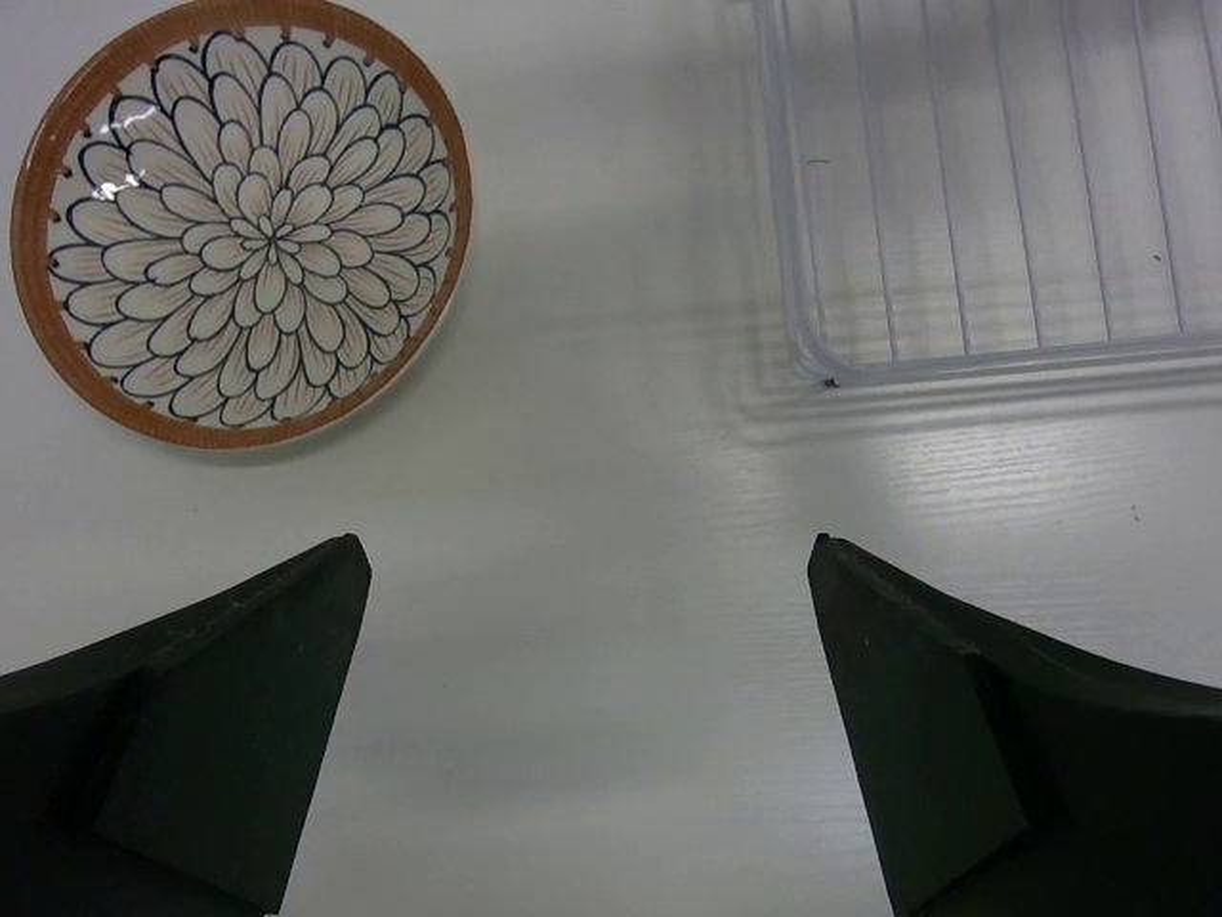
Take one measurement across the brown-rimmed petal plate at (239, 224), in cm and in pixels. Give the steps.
Real size ≈ 19.9 cm
Edges: (12, 225), (470, 225)
Size in the image = 470 − 12 = 458 px
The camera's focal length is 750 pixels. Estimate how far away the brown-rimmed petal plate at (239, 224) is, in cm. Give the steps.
Distance from the camera = focal length × real size ÷ size in the image = 750 × 19.9 ÷ 458 = 32.6 cm
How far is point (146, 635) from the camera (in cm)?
9.4
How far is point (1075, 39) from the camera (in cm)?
34.6
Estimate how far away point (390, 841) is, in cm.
32.1
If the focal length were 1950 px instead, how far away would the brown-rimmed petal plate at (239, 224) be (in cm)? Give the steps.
Distance from the camera = focal length × real size ÷ size in the image = 1950 × 19.9 ÷ 458 = 84.7 cm
